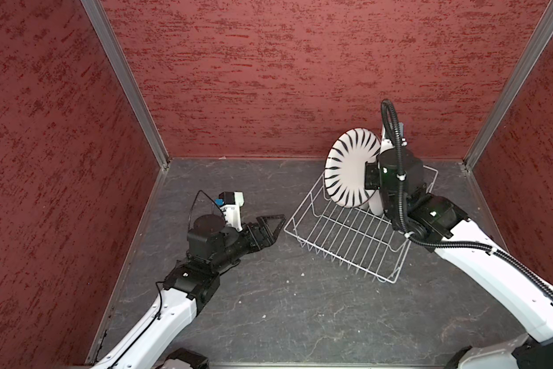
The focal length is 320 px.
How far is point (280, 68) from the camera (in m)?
0.982
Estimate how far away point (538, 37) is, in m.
0.900
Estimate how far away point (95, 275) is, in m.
0.869
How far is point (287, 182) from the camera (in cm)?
119.0
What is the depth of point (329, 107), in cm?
109.3
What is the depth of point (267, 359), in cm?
79.6
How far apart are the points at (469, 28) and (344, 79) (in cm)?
37.1
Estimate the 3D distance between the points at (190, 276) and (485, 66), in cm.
102.4
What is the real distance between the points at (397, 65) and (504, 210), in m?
0.608
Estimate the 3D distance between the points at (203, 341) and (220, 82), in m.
0.760
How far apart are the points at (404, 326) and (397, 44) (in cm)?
78.8
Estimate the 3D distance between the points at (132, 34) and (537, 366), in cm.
116.9
